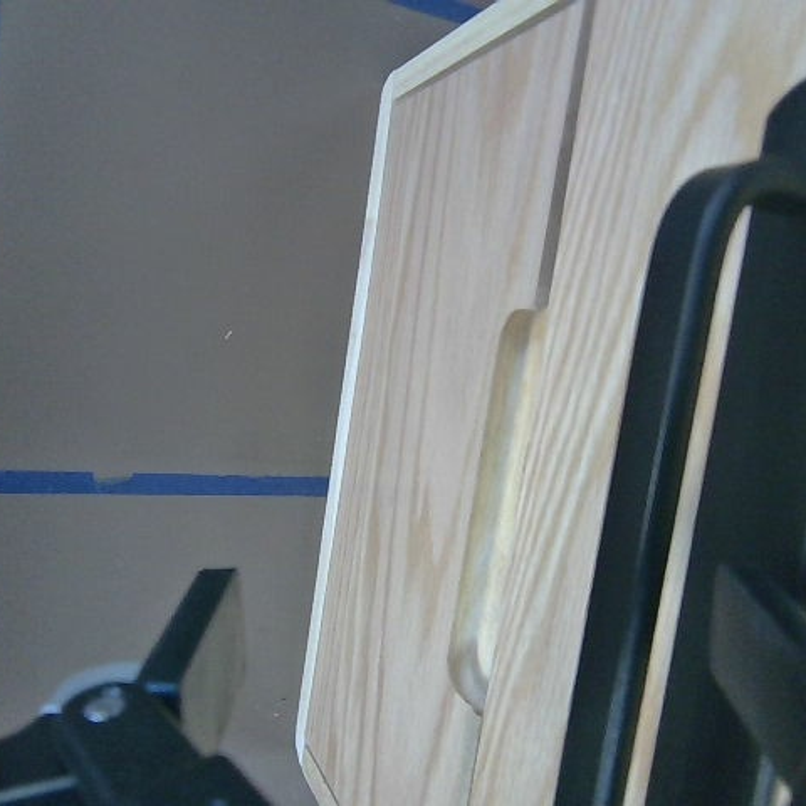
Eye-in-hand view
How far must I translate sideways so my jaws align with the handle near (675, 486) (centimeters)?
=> 3.3 centimeters to the right
